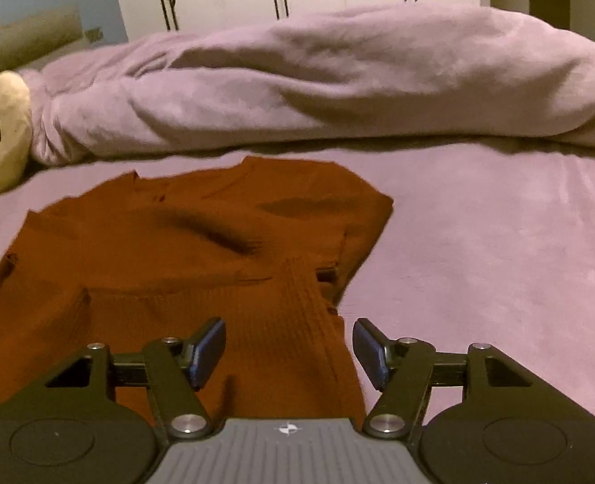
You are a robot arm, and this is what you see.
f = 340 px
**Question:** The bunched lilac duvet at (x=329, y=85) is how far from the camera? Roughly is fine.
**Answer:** 374 mm

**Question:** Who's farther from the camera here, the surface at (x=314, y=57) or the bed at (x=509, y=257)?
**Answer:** the surface at (x=314, y=57)

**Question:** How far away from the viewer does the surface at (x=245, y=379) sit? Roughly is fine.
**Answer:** 156 mm

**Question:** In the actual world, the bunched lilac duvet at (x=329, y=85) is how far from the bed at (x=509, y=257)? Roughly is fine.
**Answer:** 278 mm

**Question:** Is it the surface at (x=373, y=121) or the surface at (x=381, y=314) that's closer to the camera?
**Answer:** the surface at (x=381, y=314)

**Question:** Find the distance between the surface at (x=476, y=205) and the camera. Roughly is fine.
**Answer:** 280 mm

